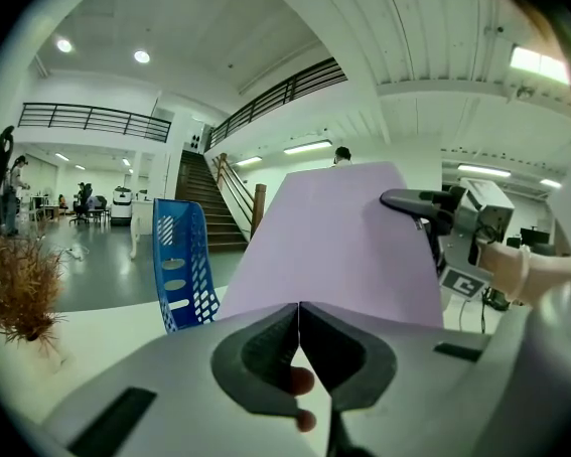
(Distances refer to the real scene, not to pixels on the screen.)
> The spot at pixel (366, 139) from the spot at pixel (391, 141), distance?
0.50 metres
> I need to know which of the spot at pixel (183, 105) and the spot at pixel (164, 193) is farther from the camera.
The spot at pixel (183, 105)
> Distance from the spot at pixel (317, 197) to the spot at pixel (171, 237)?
0.32 metres
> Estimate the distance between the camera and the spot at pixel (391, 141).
2.23 metres
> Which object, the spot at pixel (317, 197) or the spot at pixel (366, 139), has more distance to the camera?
The spot at pixel (366, 139)
